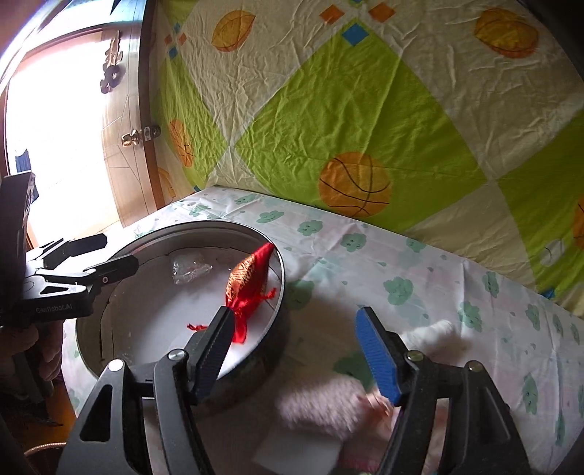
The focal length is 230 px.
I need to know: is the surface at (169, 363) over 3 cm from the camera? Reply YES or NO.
YES.
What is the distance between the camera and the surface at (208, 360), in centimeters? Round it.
The camera is 7 cm from the surface at (208, 360).
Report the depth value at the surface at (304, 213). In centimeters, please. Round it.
The camera is 48 cm from the surface at (304, 213).
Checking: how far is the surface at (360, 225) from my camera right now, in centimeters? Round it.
I'd say 44 cm.
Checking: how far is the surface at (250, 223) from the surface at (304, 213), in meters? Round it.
My estimate is 0.12 m.
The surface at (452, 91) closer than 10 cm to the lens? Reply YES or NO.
NO.
